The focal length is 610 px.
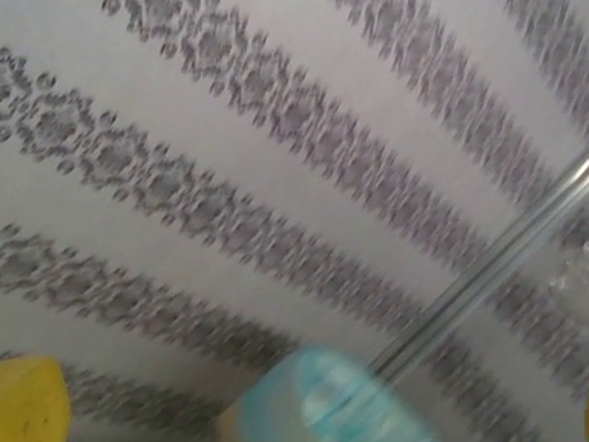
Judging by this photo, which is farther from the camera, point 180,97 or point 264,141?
point 264,141

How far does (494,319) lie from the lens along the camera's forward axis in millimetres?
889

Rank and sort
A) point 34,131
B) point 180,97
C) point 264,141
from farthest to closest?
point 264,141
point 180,97
point 34,131

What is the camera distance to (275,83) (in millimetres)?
565

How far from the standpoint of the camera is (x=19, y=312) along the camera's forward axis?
0.600 metres

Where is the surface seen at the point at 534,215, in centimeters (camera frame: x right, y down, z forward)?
(35.8, -0.8, 88.5)

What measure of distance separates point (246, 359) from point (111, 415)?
0.574 ft

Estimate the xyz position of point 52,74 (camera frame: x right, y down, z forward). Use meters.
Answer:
(-0.189, -0.115, 0.472)

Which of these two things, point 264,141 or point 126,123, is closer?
point 126,123

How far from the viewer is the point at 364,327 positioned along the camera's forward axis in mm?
891

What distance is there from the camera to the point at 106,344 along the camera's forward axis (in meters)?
0.681

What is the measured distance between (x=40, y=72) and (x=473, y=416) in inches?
27.99

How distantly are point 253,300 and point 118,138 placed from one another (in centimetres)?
29.1

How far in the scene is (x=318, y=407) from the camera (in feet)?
2.268

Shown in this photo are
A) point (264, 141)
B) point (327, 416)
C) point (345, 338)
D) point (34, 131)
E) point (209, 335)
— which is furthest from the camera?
point (345, 338)

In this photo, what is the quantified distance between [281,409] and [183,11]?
0.350 m

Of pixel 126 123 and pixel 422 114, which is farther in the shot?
pixel 422 114

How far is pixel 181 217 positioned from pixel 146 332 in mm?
160

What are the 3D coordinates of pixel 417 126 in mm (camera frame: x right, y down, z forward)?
(142, -109, 685)

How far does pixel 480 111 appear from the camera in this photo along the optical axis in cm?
71.7

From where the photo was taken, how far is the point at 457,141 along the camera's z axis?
2.402 ft

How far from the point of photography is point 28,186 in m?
0.523

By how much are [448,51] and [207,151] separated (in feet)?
0.921
